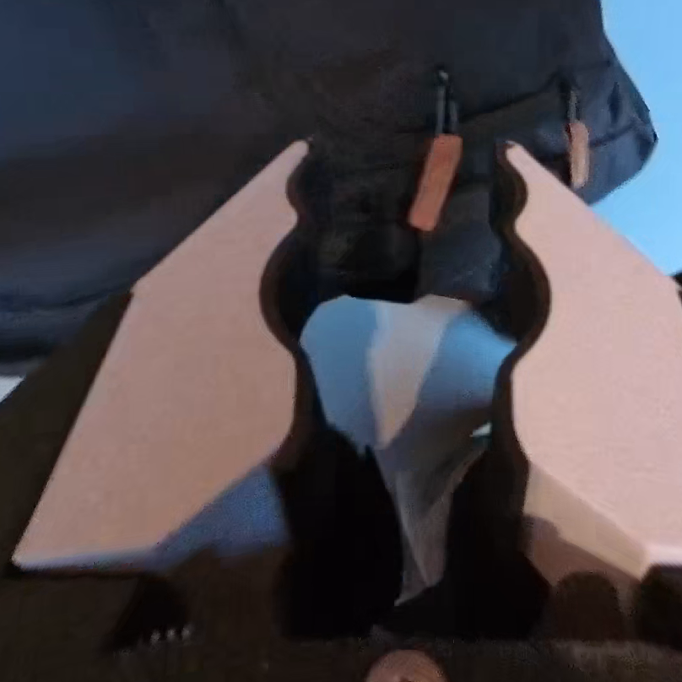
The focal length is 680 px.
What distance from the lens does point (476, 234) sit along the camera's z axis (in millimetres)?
363

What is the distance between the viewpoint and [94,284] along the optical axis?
12.54 inches

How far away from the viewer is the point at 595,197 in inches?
16.02

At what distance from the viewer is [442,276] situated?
0.384 meters

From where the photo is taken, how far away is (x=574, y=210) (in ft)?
0.352

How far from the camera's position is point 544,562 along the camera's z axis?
0.078m

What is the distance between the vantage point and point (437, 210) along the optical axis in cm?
31.3

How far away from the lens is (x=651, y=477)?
0.231 ft

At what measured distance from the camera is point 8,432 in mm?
82
